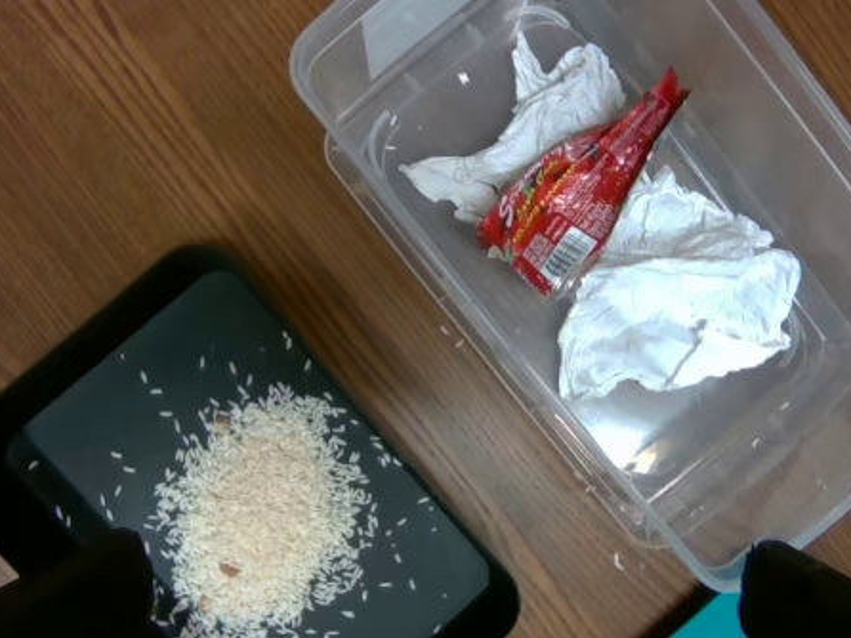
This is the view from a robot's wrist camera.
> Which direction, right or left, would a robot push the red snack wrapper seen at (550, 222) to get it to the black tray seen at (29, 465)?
left
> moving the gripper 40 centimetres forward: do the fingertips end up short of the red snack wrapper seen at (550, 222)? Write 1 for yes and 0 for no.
0
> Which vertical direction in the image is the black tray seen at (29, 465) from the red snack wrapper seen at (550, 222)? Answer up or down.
down
